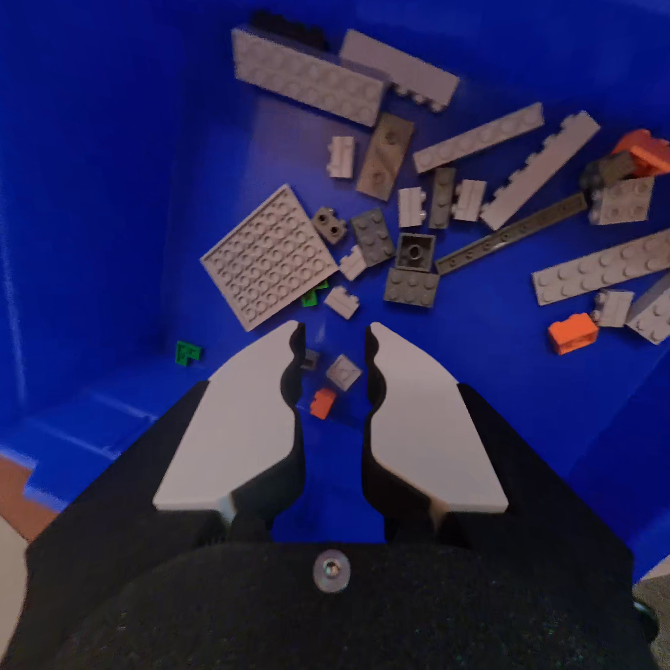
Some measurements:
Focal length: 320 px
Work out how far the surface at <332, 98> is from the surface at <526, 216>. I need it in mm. Roughly 98 millimetres.
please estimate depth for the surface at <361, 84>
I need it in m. Roughly 0.13 metres from the viewpoint.
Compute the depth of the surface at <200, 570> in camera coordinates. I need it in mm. It's about 47 millimetres away.
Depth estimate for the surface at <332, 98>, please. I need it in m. Close to 0.14 metres.
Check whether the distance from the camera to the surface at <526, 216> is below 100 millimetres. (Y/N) N
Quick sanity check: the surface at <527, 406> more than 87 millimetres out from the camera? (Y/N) Y
